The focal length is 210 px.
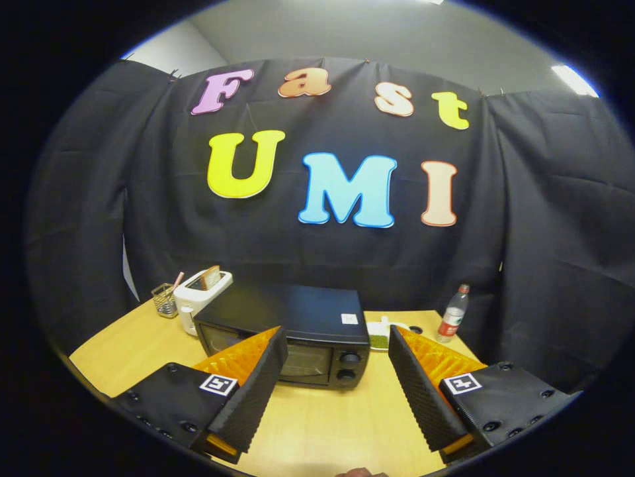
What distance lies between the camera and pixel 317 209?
2.556ft

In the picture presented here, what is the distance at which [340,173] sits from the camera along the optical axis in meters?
0.76

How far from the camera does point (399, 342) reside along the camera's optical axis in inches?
4.38

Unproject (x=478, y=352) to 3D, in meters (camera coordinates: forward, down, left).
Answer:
(0.692, 0.684, -0.805)

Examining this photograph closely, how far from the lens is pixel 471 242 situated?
0.77 m

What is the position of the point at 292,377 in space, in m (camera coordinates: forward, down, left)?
(0.343, 0.322, 0.063)

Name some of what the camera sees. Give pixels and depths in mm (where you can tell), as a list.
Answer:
- small wire basket [165, 300]
- toaster oven [290, 334]
- light wooden table [322, 424]
- plastic bottle [454, 313]: 498 mm
- white toaster [198, 294]: 454 mm
- white plate [384, 330]: 590 mm

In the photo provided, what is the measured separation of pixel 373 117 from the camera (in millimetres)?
724

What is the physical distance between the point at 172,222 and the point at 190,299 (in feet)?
1.80

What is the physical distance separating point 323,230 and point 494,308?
0.93 meters

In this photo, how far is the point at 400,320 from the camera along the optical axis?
0.69 m

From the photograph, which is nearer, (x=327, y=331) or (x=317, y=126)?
(x=327, y=331)

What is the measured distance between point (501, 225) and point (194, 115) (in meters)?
1.59

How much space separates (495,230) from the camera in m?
0.74

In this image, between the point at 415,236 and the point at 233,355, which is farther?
the point at 415,236

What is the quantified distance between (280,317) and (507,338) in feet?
3.25

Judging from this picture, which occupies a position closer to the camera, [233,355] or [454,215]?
[233,355]

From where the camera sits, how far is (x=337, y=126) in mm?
732
